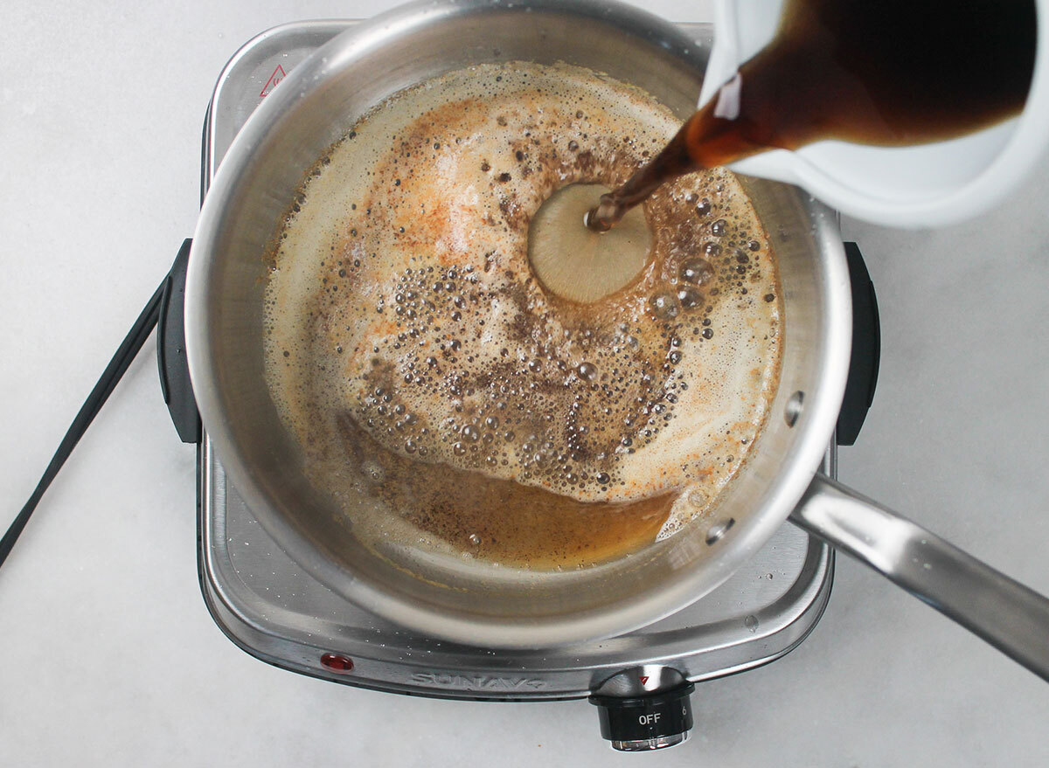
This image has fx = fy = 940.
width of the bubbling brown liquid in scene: 18 cm.
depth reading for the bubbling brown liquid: 33 cm.
